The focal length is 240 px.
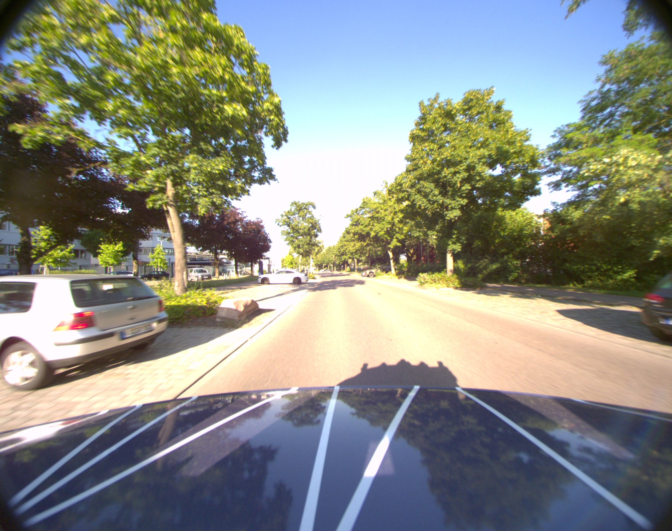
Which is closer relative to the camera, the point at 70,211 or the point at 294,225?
the point at 70,211

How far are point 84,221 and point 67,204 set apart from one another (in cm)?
401

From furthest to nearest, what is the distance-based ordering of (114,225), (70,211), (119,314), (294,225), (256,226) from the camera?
(256,226) → (294,225) → (114,225) → (70,211) → (119,314)

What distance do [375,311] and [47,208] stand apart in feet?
56.4

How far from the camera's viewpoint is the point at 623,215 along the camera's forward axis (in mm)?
10457

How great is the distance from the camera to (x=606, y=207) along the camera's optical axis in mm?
13130

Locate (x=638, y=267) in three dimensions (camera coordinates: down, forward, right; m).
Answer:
(-0.05, 11.55, 14.73)

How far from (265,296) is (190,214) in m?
6.85

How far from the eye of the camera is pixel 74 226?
12.9m

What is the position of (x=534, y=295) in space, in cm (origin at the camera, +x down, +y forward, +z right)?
(142, 1212, 1015)

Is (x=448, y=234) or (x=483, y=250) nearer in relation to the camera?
(x=448, y=234)

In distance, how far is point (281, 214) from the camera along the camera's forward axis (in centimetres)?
3389

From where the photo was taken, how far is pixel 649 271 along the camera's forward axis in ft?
38.8

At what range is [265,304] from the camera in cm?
1136

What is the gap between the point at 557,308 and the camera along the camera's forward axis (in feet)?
29.1

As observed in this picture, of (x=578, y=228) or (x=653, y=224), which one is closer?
(x=653, y=224)

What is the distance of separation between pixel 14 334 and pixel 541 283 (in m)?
24.4

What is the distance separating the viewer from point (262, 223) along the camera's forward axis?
44.5 m

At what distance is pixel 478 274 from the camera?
816 inches

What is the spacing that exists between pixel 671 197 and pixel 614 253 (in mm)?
3044

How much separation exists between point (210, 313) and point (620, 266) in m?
20.0

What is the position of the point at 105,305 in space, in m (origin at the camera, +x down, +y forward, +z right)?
(0.57, 3.63, -3.56)

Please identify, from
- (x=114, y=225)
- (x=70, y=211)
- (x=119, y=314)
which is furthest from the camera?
(x=114, y=225)
